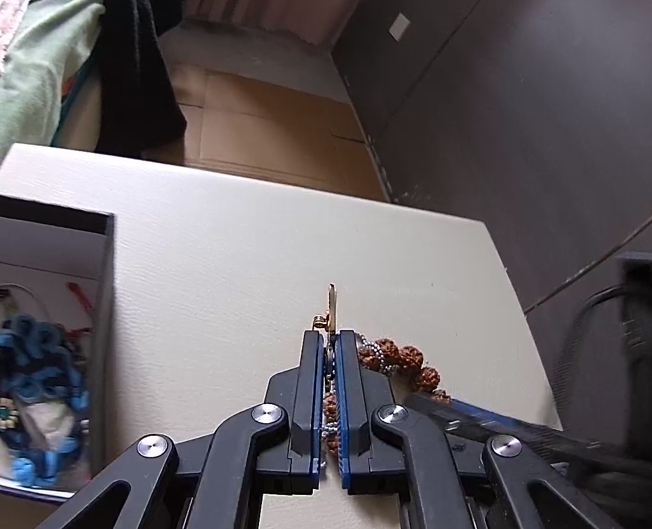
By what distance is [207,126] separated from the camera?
3.016 ft

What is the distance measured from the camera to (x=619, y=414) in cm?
44.2

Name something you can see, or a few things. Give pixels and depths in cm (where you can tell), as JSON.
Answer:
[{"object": "blue knotted cord", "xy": [36, 369]}, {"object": "open box", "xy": [24, 213], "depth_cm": 11.8}]

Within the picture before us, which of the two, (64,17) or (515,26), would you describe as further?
(515,26)

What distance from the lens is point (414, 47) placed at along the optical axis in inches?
39.25

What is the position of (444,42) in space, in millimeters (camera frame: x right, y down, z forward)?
(344, -636, 880)

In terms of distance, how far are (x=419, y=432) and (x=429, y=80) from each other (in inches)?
42.27

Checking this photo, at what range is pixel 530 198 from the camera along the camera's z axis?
2.166 feet

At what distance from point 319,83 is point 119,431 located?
140.7 centimetres

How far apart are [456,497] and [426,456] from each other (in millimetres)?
14

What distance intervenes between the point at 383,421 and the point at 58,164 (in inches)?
9.45

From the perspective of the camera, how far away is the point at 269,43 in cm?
132.3

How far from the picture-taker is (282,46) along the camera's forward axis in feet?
4.43

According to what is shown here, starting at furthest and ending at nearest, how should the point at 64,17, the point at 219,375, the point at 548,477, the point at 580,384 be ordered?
1. the point at 580,384
2. the point at 64,17
3. the point at 219,375
4. the point at 548,477

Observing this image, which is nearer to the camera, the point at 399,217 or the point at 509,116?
the point at 399,217

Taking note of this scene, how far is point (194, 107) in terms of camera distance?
93.6 cm

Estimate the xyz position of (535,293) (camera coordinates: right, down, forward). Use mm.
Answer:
(411, 61, 642)

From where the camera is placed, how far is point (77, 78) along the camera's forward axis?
1.300 ft
